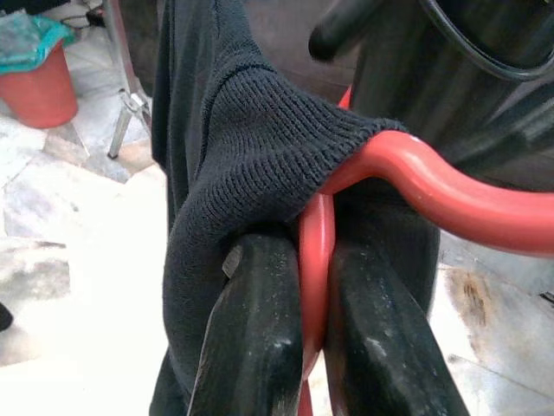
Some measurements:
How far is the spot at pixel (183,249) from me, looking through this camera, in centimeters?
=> 9.9cm
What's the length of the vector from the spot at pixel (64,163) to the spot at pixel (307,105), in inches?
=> 47.6in
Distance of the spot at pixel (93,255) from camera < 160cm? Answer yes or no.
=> yes
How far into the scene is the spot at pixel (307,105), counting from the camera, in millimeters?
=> 77mm
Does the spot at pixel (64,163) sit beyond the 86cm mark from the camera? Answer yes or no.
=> yes
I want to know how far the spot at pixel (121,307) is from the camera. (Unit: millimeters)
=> 832mm
